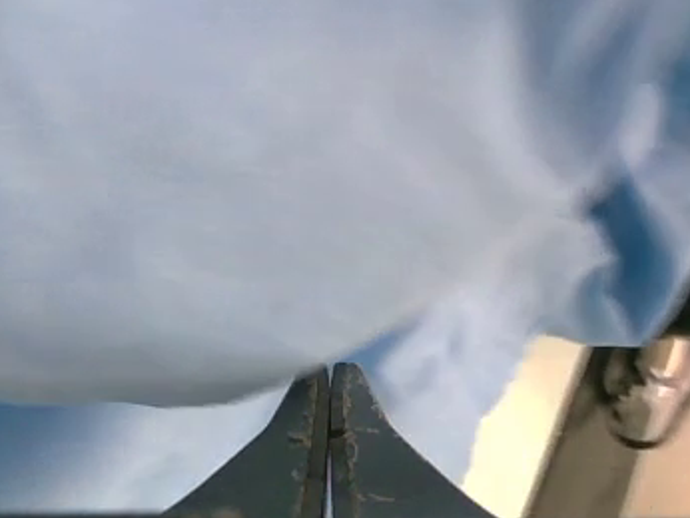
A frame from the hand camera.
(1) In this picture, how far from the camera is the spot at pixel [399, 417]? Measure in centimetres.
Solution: 30.7cm
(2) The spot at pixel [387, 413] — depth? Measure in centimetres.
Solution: 30.0cm
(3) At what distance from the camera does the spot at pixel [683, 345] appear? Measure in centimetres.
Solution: 59.0cm
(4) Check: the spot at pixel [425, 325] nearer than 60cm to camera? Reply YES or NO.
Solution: YES
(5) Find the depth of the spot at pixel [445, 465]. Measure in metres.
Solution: 0.355m
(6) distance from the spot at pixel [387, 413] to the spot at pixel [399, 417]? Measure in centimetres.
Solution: 0.9cm
